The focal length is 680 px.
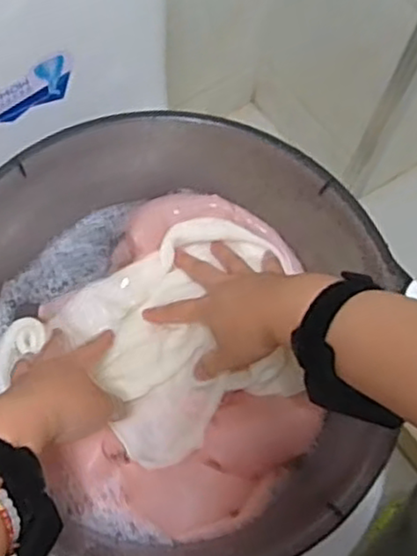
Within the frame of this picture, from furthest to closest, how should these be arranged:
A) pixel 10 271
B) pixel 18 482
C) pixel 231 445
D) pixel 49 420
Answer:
1. pixel 10 271
2. pixel 231 445
3. pixel 49 420
4. pixel 18 482

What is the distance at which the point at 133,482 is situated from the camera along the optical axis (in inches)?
21.40

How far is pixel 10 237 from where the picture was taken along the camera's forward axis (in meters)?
0.590

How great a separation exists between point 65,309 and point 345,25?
61.8 centimetres

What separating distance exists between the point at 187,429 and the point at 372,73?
0.641m

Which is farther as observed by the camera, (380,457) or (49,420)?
(380,457)

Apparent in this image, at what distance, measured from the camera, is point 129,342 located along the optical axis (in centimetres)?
59.5

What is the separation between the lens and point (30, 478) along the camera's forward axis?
0.356 m

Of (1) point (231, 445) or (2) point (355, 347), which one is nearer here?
(2) point (355, 347)

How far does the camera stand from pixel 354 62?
1004 mm

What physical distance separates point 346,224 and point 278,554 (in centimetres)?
25.9

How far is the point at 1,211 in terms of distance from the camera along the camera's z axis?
1.853 ft

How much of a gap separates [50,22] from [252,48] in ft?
2.066

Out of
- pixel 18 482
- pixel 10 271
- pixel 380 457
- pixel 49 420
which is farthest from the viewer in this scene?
pixel 10 271

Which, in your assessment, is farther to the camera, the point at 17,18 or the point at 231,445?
the point at 17,18

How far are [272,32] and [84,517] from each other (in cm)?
86.0

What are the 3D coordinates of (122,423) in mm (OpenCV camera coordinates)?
(-73, 124, 568)

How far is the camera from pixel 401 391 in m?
0.375

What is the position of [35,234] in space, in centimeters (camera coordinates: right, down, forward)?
(-15.9, -4.0, 61.0)

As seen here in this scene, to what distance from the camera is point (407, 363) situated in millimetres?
370

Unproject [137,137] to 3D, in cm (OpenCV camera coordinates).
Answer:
(-6.2, -12.2, 58.7)

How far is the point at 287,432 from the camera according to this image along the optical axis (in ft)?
1.868
